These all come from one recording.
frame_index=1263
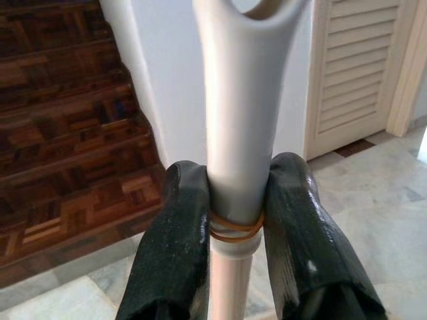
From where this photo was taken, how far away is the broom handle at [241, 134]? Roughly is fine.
about 3 in
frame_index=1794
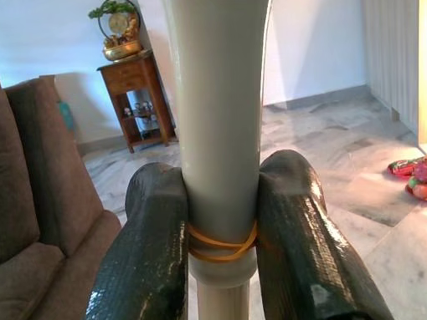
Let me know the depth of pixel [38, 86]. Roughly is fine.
about 32 in
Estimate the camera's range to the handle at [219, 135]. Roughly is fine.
about 3 in
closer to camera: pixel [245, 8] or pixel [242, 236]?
pixel [245, 8]
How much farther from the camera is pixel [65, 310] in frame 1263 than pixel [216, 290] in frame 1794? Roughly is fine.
30 in
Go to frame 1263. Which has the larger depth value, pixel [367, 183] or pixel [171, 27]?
pixel [367, 183]
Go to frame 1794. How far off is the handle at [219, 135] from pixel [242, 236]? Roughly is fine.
about 1 in
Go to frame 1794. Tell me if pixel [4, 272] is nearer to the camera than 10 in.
no
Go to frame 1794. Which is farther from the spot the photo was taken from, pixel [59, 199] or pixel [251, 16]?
pixel [59, 199]
